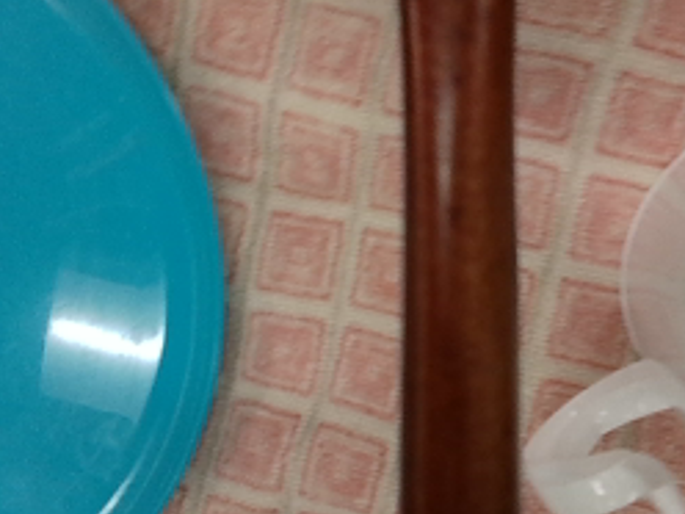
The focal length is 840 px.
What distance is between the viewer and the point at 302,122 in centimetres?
18.2

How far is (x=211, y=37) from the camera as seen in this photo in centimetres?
18.2

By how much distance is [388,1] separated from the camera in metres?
0.172

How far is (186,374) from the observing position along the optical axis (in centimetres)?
18.7

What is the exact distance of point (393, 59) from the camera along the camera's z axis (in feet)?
0.571

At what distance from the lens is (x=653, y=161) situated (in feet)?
0.569

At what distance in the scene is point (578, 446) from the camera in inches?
6.45

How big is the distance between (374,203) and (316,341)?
0.112 ft

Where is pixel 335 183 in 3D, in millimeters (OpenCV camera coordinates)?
(-2, -16, 186)

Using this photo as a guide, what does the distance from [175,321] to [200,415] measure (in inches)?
0.85

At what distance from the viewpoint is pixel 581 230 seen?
0.580 feet

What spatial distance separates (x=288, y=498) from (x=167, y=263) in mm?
60

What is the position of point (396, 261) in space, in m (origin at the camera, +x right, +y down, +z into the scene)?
(0.012, 0.001, 0.186)

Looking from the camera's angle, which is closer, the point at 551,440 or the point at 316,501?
the point at 551,440

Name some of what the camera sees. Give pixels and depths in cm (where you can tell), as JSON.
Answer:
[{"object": "plate", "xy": [62, 280], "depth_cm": 18.9}, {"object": "spoon", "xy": [459, 239]}]

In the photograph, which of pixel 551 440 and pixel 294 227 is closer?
pixel 551 440
